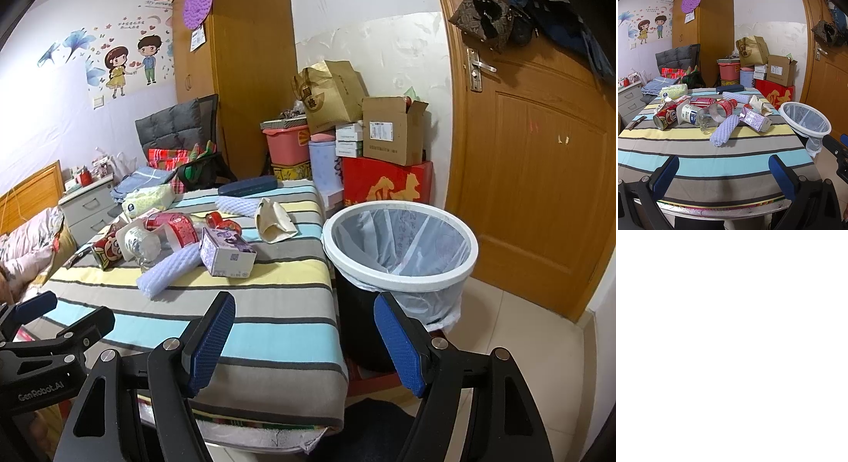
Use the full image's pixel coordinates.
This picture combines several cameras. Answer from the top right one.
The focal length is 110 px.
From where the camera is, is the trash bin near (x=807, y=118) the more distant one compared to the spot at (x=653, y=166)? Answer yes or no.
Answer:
Yes.
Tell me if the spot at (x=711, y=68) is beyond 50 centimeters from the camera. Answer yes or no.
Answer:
Yes.
